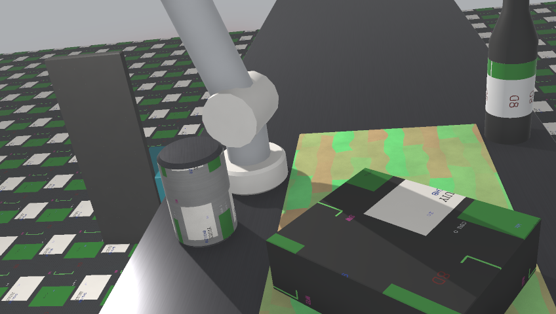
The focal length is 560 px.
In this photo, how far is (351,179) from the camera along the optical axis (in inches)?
23.92

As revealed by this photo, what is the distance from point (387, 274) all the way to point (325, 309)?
7.9 cm

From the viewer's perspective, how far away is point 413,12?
1455 millimetres

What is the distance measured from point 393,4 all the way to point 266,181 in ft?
3.361

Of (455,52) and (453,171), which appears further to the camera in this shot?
(455,52)

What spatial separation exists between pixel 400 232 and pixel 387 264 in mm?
48

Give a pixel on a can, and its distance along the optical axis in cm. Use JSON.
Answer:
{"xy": [198, 191], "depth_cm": 59.8}

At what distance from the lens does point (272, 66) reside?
1.200 m

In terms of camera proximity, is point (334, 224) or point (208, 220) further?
point (208, 220)

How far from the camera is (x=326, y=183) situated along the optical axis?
2.385 feet

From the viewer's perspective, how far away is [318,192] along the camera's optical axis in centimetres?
70.9

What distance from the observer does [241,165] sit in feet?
2.387

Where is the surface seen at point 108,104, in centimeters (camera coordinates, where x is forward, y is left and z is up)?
(192.4, 58.7, 18.3)

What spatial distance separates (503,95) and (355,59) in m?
0.478

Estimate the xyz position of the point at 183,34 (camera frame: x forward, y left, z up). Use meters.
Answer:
(0.665, 0.113, 0.147)

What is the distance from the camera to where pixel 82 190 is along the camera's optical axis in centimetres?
267.1

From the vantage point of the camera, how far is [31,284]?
6.728 feet

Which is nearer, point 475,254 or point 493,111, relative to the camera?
point 475,254

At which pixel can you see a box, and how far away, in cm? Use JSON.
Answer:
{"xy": [404, 251], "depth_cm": 48.6}
